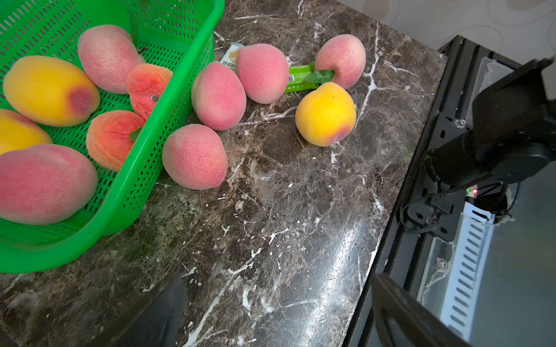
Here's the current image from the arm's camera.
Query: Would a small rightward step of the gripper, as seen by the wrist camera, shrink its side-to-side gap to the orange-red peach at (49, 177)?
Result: no
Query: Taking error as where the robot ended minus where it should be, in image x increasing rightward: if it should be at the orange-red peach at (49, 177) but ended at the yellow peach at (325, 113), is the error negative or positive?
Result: positive
